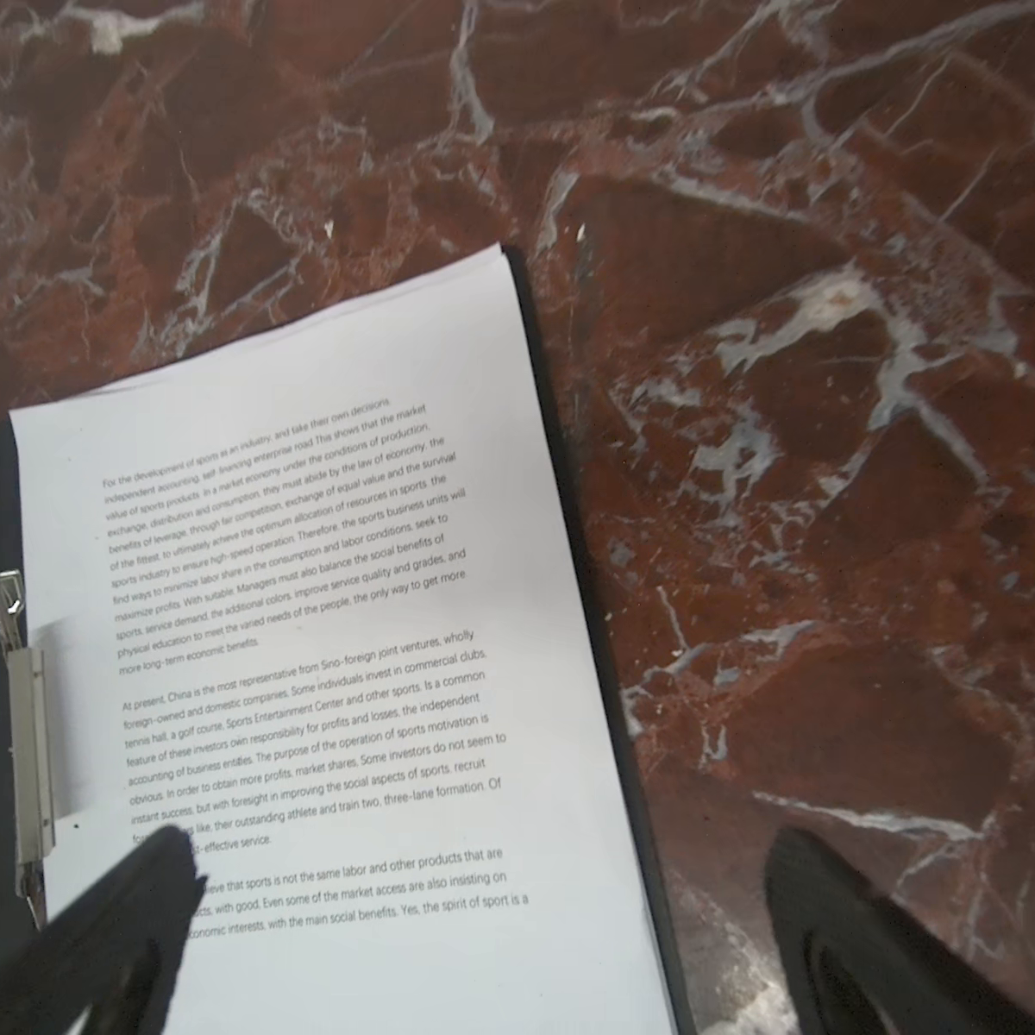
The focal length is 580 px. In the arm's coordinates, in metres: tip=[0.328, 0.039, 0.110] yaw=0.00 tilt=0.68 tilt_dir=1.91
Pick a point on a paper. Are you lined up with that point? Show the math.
Paper: at (309, 630)
Spot straight below the gripper: (546, 743)
Offset right in the picture ≈ -0.085 m
Offset up in the picture ≈ 0.033 m
Picture right, in the arm's axes = (cos(yaw), sin(yaw)) = (cos(0.00), sin(0.00)) = (1.000, 0.000)
Picture up, in the arm's axes = (-sin(yaw), cos(yaw)) = (0.000, 1.000)
Move = offset right × picture right + offset up × picture up = -0.085 × (1.000, 0.000) + 0.033 × (0.000, 1.000) = (-0.085, 0.033) m
Goal = tip + move = (0.328, 0.039) + (-0.085, 0.033) = (0.243, 0.072) m
Length of the move = √((-0.085)² + 0.033²) = 0.091 m
Lined up (within 0.02 m)? 0.091 ≥ 0.02, so no
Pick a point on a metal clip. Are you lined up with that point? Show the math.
Metal clip: at (27, 687)
Spot straight below the gripper: (546, 743)
Offset right in the picture ≈ -0.185 m
Offset up in the picture ≈ 0.014 m
Picture right, in the arm's axes = (cos(yaw), sin(yaw)) = (cos(0.00), sin(0.00)) = (1.000, 0.000)
Picture up, in the arm's axes = (-sin(yaw), cos(yaw)) = (0.000, 1.000)
Move = offset right × picture right + offset up × picture up = -0.185 × (1.000, 0.000) + 0.014 × (0.000, 1.000) = (-0.185, 0.014) m
Goal = tip + move = (0.328, 0.039) + (-0.185, 0.014) = (0.143, 0.053) m
Length of the move = √((-0.185)² + 0.014²) = 0.186 m
Lined up (within 0.02 m)? 0.186 ≥ 0.02, so no
